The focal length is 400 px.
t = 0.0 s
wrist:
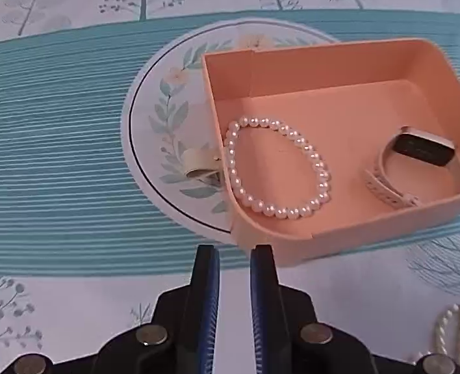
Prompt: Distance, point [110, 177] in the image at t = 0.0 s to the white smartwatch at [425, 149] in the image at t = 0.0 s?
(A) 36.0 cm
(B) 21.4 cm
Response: (B)

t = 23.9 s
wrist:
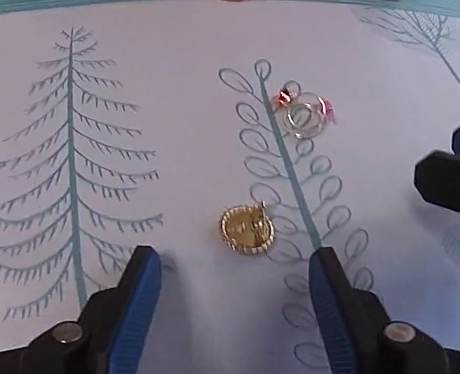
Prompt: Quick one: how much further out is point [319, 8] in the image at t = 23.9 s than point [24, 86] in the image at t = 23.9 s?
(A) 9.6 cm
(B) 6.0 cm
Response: (B)

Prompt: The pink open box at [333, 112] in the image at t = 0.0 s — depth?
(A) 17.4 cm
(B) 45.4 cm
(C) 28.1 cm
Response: (C)

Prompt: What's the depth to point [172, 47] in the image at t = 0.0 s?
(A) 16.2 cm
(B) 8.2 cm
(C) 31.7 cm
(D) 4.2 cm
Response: (C)

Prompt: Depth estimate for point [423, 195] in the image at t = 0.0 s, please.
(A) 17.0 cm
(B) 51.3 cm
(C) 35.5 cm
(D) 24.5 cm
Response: (D)

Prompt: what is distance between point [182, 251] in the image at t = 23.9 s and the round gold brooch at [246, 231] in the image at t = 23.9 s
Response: 2.3 cm

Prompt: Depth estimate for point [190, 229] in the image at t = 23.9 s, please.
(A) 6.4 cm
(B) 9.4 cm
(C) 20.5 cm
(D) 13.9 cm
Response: (D)

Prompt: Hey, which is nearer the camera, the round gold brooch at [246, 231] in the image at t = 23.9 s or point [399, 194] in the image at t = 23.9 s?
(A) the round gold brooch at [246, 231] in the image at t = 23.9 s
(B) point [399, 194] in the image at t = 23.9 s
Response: (A)

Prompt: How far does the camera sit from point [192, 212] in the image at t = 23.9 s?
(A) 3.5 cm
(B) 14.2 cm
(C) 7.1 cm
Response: (B)

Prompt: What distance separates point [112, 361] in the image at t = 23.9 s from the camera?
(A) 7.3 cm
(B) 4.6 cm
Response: (A)

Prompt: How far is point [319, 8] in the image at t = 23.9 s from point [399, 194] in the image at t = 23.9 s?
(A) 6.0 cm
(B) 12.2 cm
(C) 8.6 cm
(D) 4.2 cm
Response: (B)

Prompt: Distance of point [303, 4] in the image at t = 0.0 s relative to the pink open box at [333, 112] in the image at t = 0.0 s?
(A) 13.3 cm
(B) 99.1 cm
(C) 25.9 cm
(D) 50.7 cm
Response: (A)

